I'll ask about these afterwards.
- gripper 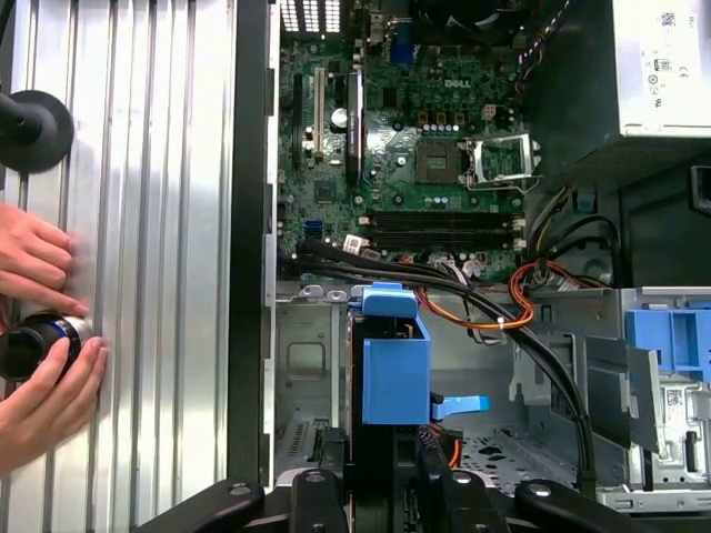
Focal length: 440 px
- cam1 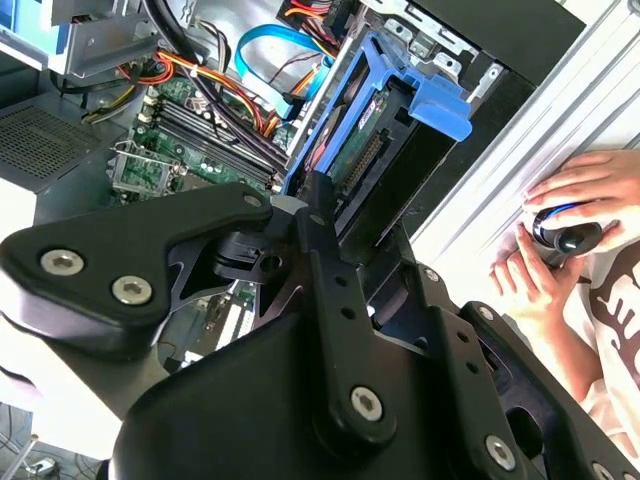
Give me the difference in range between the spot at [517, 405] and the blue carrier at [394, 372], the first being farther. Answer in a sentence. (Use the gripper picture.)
The depth gap between the blue carrier at [394, 372] and the farther spot at [517, 405] is 12.2 inches.

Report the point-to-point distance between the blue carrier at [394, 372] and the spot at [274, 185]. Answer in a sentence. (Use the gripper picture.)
The blue carrier at [394, 372] and the spot at [274, 185] are 7.1 inches apart.

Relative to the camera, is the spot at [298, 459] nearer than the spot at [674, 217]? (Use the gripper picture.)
Yes

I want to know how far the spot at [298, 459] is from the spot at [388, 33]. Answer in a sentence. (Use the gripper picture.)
Going straight from the spot at [298, 459] to the spot at [388, 33] covers 15.4 inches.

